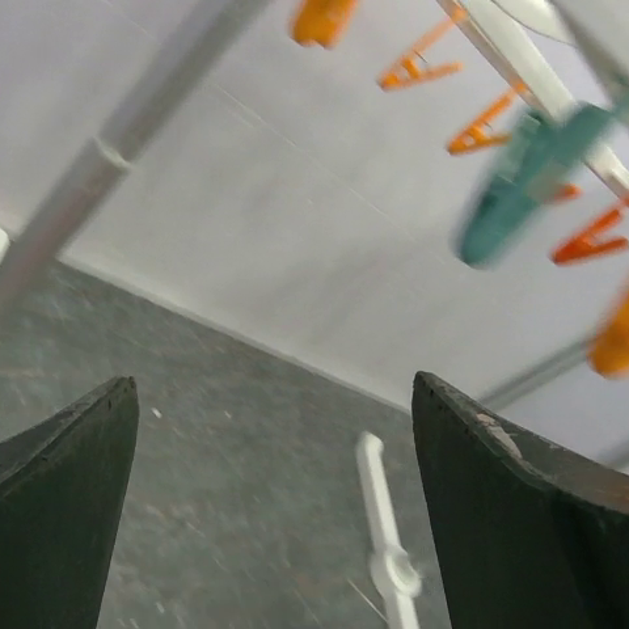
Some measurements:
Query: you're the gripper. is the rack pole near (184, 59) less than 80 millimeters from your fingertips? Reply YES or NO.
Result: NO
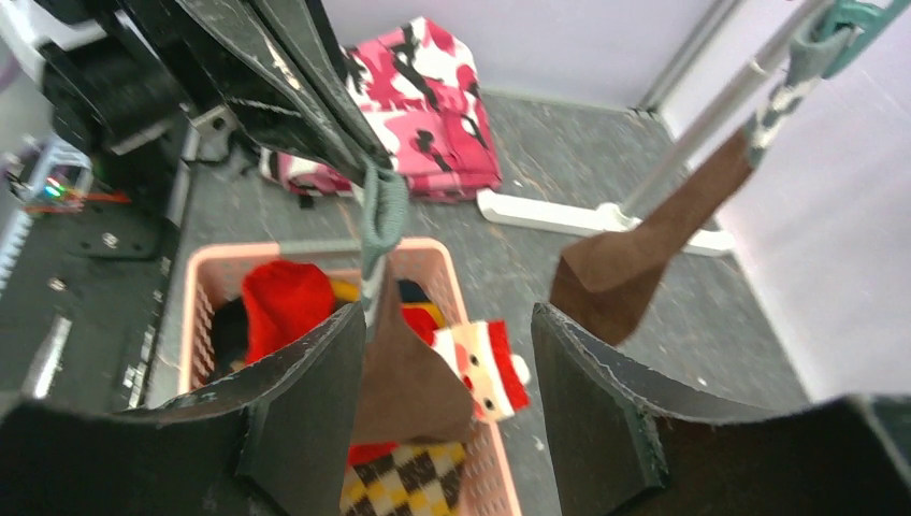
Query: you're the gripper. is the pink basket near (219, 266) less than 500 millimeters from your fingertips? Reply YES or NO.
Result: YES
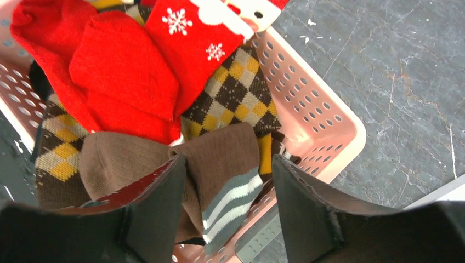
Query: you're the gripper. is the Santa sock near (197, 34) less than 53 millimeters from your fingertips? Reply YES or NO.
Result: NO
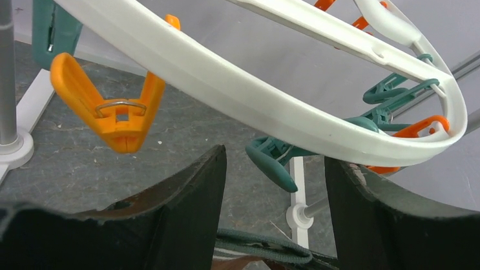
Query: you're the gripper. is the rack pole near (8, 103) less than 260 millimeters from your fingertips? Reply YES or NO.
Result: NO
